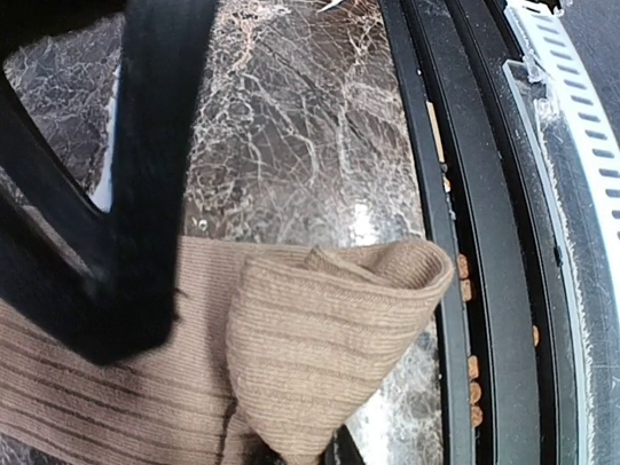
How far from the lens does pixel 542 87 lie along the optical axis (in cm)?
16.0

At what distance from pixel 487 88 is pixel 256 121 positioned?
0.358 feet

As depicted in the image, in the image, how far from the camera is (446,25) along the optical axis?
0.569 feet

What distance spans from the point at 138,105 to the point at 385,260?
0.273 ft

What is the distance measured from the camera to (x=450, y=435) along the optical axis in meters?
0.110

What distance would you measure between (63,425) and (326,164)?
12.3 cm

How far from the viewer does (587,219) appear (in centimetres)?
14.2

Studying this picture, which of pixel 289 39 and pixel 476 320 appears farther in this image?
pixel 289 39

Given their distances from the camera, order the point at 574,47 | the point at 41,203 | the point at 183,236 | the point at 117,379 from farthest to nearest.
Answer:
the point at 574,47
the point at 183,236
the point at 117,379
the point at 41,203

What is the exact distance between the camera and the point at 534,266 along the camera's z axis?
5.35 inches

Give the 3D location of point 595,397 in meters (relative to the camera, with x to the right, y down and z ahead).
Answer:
(0.112, 0.064, 0.116)

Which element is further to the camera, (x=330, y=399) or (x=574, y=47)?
(x=574, y=47)

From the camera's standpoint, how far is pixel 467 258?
0.136 metres

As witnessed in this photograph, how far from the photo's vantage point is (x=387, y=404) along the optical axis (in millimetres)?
111

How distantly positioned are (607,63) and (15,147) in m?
0.300

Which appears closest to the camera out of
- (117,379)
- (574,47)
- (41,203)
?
(41,203)

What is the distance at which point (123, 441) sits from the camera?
0.094 meters

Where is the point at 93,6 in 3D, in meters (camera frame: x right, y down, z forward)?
(-0.046, -0.049, 0.066)

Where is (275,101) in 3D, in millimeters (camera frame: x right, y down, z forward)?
(-13, -50, 143)

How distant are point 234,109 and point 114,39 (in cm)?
7.2

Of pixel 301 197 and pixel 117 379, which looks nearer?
pixel 117 379

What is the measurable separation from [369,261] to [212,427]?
0.066 m

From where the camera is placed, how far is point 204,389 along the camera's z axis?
0.101 m
